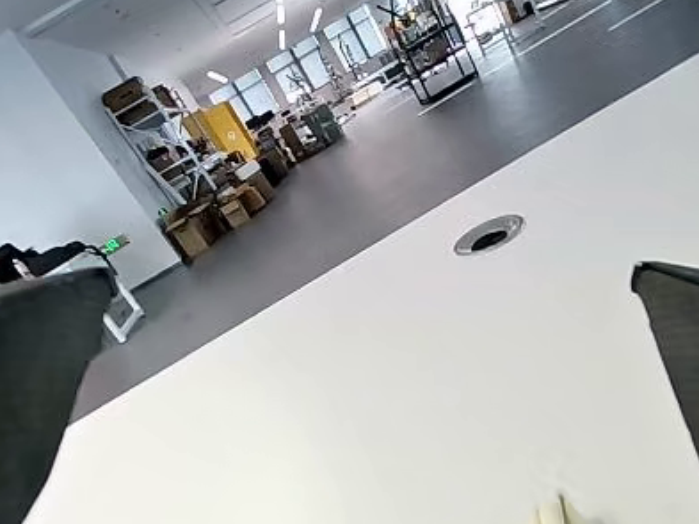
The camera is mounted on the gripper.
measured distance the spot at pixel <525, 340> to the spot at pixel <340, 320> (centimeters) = 23.9
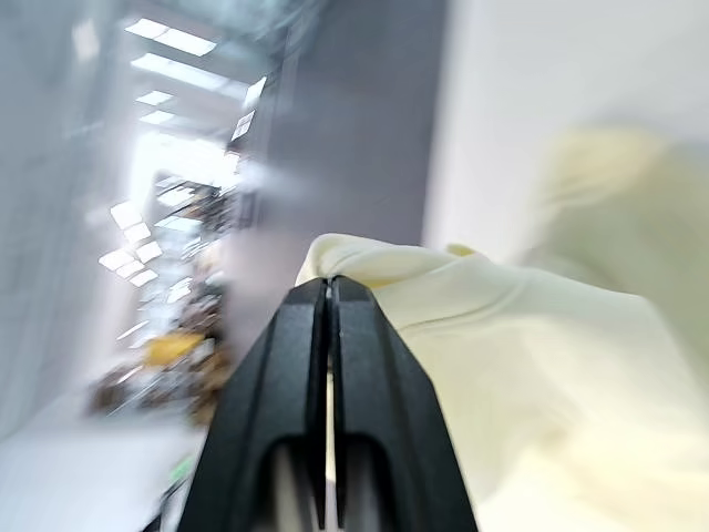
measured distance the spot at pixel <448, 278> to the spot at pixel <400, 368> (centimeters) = 6.2
